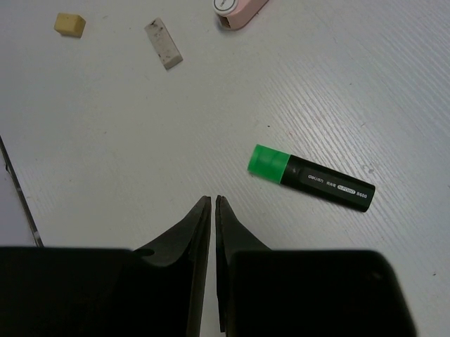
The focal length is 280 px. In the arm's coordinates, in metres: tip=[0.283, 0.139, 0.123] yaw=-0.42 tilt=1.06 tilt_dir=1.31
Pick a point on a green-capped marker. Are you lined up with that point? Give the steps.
Green-capped marker: at (280, 168)
Spot straight below the gripper: (249, 208)
Gap right in the picture ≈ 0.030 m
Gap up in the picture ≈ 0.034 m
Picture right, in the arm's axes = (cos(yaw), sin(yaw)) = (cos(-0.42), sin(-0.42)) = (0.913, -0.408)
Picture up, in the arm's axes = (-sin(yaw), cos(yaw)) = (0.408, 0.913)
Move = gap right × picture right + gap up × picture up = 0.030 × (0.913, -0.408) + 0.034 × (0.408, 0.913) = (0.041, 0.019) m
New position = tip + move = (0.283, 0.139) + (0.041, 0.019) = (0.324, 0.158) m
Distance to move = √(0.041² + 0.019²) = 0.045 m
Lined up (within 0.02 m)? 0.045 ≥ 0.02, so no
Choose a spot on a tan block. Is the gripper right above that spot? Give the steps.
Tan block: at (69, 24)
Spot straight below the gripper: (249, 208)
Gap right in the picture ≈ -0.219 m
Gap up in the picture ≈ 0.220 m
Picture right, in the arm's axes = (cos(yaw), sin(yaw)) = (cos(-0.42), sin(-0.42)) = (0.913, -0.408)
Picture up, in the arm's axes = (-sin(yaw), cos(yaw)) = (0.408, 0.913)
Move = gap right × picture right + gap up × picture up = -0.219 × (0.913, -0.408) + 0.220 × (0.408, 0.913) = (-0.110, 0.290) m
New position = tip + move = (0.283, 0.139) + (-0.110, 0.290) = (0.173, 0.429) m
Distance to move = √((-0.110)² + 0.290²) = 0.310 m
Lined up (within 0.02 m)? 0.310 ≥ 0.02, so no
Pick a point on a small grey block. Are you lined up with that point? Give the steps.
Small grey block: at (159, 38)
Spot straight below the gripper: (249, 208)
Gap right in the picture ≈ -0.095 m
Gap up in the picture ≈ 0.180 m
Picture right, in the arm's axes = (cos(yaw), sin(yaw)) = (cos(-0.42), sin(-0.42)) = (0.913, -0.408)
Picture up, in the arm's axes = (-sin(yaw), cos(yaw)) = (0.408, 0.913)
Move = gap right × picture right + gap up × picture up = -0.095 × (0.913, -0.408) + 0.180 × (0.408, 0.913) = (-0.013, 0.203) m
New position = tip + move = (0.283, 0.139) + (-0.013, 0.203) = (0.270, 0.342) m
Distance to move = √((-0.013)² + 0.203²) = 0.203 m
Lined up (within 0.02 m)? 0.203 ≥ 0.02, so no
